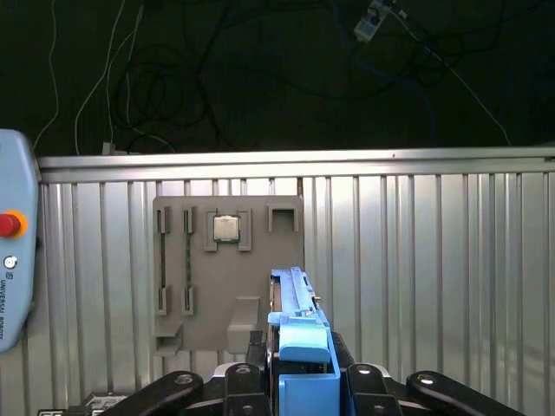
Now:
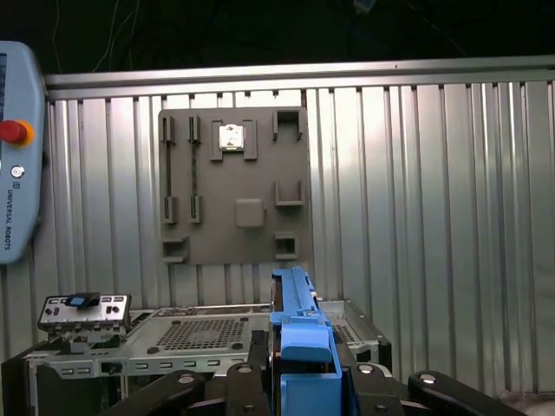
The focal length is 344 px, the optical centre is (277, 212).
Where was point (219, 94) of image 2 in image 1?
[215, 180]
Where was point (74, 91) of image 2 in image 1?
[68, 174]
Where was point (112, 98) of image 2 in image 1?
[106, 182]
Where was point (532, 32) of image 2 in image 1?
[532, 64]
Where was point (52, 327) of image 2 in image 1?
out of view
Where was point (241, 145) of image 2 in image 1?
[236, 236]
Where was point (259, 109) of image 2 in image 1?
[255, 198]
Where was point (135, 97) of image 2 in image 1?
[130, 181]
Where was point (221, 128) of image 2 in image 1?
[216, 219]
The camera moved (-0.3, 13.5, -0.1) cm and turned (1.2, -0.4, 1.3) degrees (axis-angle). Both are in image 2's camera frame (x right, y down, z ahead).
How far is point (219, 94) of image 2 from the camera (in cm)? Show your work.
In image 1: (215, 180)
Lens distortion: small
Without the rotation = (215, 180) rotated by (-1.2, 0.4, -1.3) degrees = (217, 189)
Shift in y = 189 − 94 = 95 px
Pixels from centre = 189 − 212 = -23 px
Depth = (focal length × move down − pixels from centre × move ahead) / shift = (344 × 13.5 − (-23) × (-0.1)) / 95 = (4644 − 2.3) / 95 = 4641.7 / 95 = 48.9 cm
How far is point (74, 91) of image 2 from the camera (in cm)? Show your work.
In image 1: (68, 174)
Lens distortion: small
Without the rotation = (68, 174) rotated by (-1.2, 0.4, -1.3) degrees = (71, 186)
Shift in y = 186 − 91 = 95 px
Pixels from centre = 186 − 212 = -26 px
Depth = (focal length × move down − pixels from centre × move ahead) / shift = (344 × 13.5 − (-26) × (-0.1)) / 95 = (4644 − 2.6) / 95 = 4641.4 / 95 = 48.9 cm
